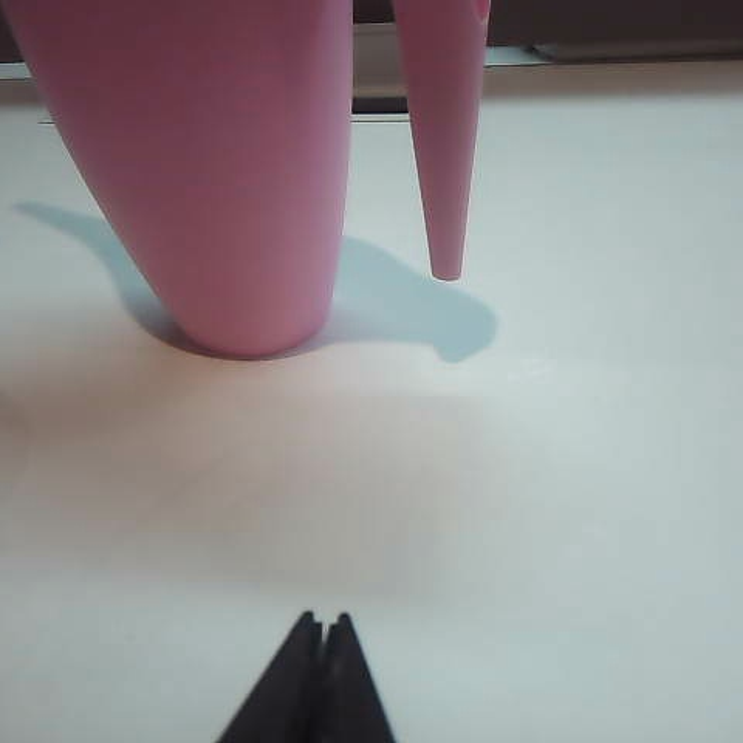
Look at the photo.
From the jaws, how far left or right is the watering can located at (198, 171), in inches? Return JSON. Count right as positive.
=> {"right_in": -2.4}
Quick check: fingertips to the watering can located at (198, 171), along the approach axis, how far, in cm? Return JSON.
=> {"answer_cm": 17.8}
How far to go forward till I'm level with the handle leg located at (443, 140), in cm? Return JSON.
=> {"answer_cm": 20.0}
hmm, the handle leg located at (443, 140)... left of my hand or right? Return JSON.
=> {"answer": "right"}
